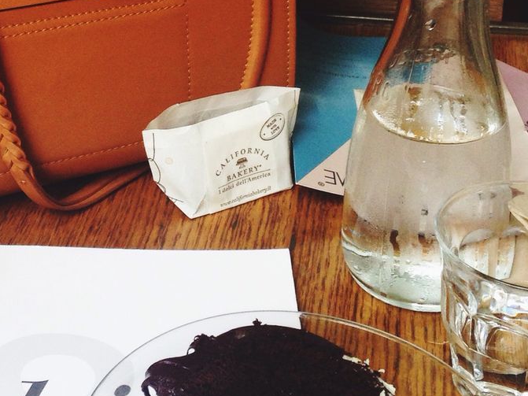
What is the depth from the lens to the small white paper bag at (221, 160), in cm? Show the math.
Opposite edges: (144, 148), (291, 148)
True span across the view ≈ 11.0 cm
Apparent span = 291 − 144 = 147 px
Focal length ≈ 960 px
Distance = focal length × true span ÷ apparent span = 960 × 11.0 ÷ 147 = 71.8 cm
